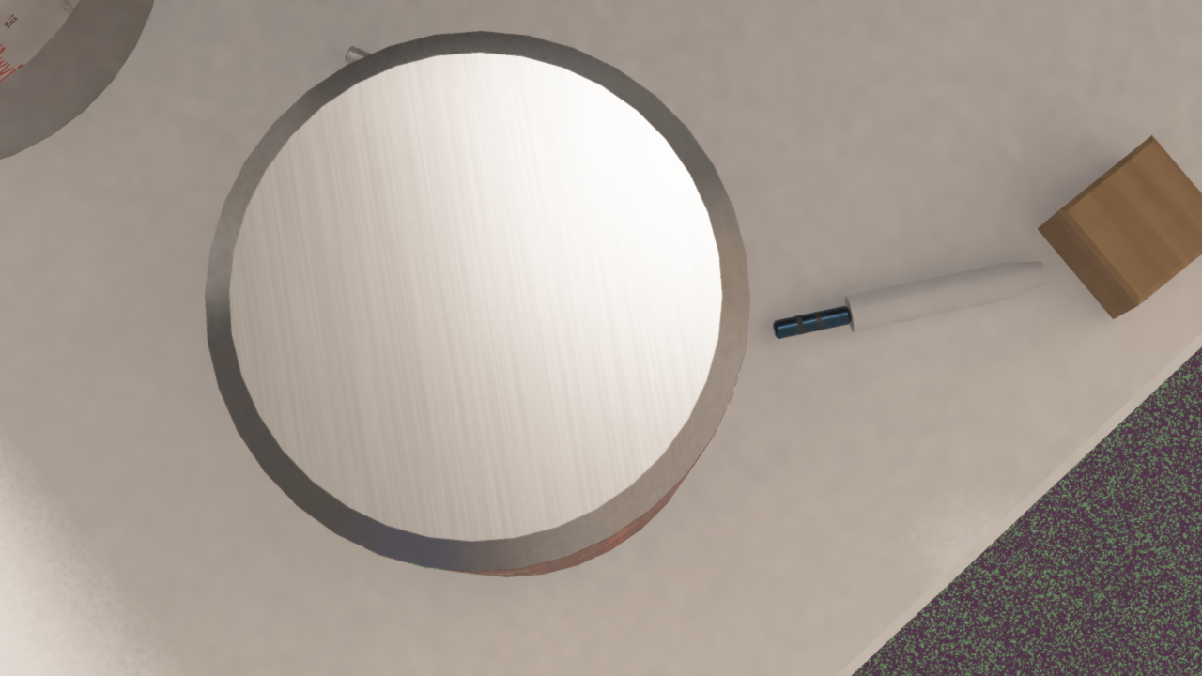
* **the block at 1130,228 depth (millimeters):** 392
* **measured depth of the can at 478,303 (millimeters):** 302
* **lens-to-spot at pixel 544,326 distance (millimeters):** 302
* **the spot at pixel 218,207 depth (millimeters):** 415
